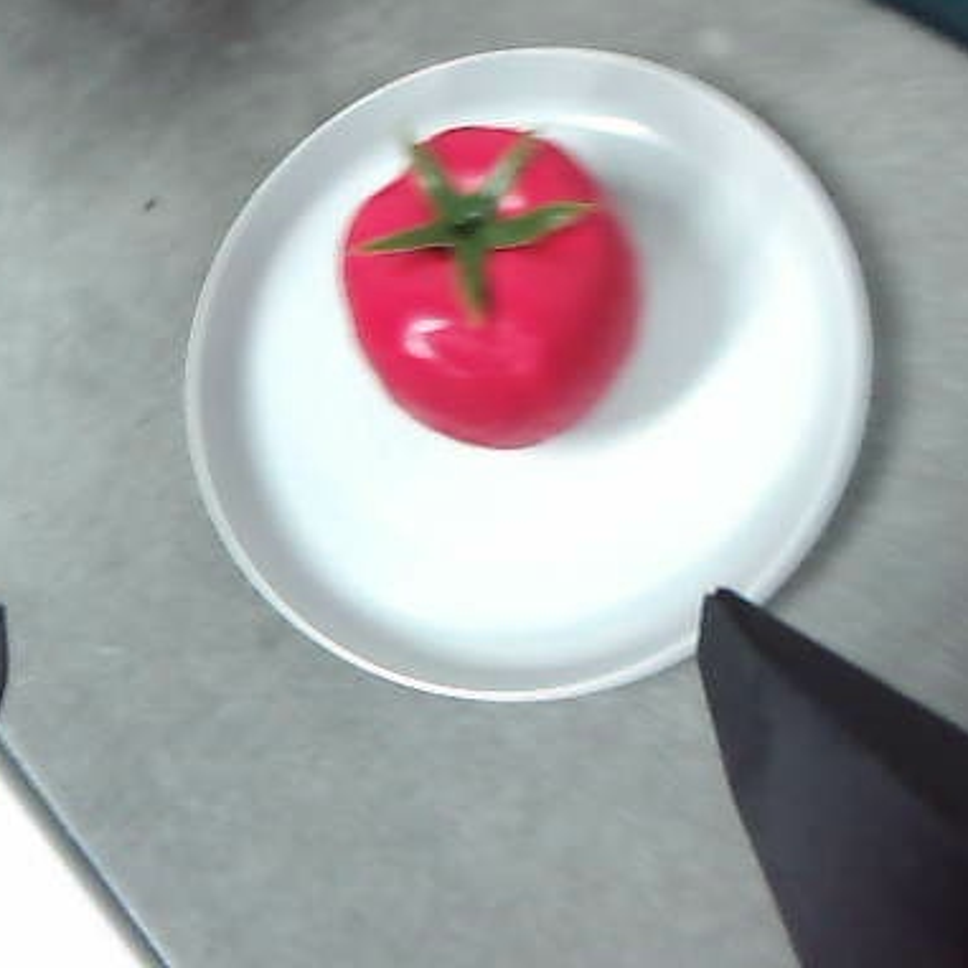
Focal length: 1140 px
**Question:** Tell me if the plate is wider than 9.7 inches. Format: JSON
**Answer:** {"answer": false}

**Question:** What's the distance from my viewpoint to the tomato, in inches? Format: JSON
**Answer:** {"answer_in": 10.9}

